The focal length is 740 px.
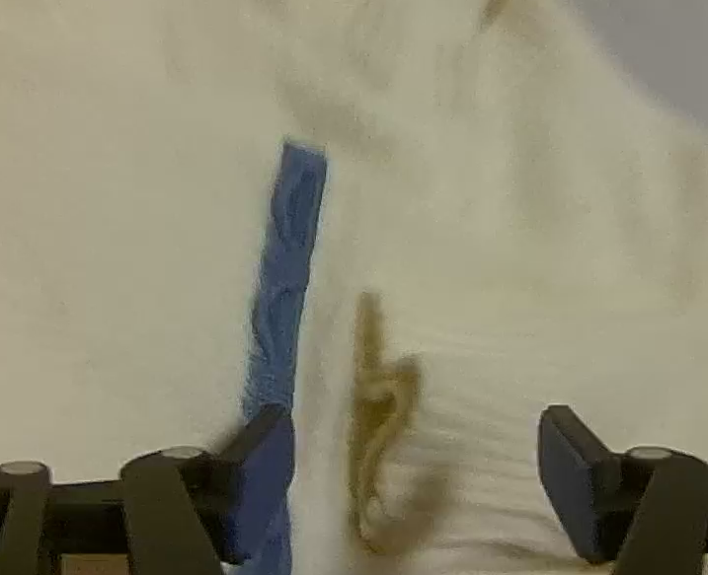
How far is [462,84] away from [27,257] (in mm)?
146

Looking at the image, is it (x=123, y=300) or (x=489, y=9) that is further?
(x=489, y=9)

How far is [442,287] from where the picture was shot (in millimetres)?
203

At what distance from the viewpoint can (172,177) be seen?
0.17 m

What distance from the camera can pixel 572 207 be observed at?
24.1 cm

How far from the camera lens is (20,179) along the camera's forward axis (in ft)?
0.49

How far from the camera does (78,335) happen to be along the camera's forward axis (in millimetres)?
149

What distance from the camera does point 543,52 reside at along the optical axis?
0.25 meters

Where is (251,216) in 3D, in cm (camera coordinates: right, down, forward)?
(-2.5, -1.7, 18.0)

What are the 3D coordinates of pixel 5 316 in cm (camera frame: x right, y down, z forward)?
(-7.3, 0.7, 14.2)

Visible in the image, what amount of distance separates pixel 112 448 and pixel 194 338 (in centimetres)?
3.2

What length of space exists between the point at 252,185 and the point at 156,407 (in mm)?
61

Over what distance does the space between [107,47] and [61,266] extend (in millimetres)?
59

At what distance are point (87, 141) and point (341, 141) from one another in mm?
71

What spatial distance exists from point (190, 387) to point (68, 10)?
0.10m

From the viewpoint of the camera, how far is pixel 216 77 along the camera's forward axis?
7.27 inches

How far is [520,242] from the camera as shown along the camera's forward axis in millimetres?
225

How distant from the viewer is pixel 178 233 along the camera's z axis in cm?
16.8

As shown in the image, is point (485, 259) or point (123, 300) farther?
point (485, 259)

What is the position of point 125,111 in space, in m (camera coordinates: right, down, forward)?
(-0.056, -0.042, 0.169)
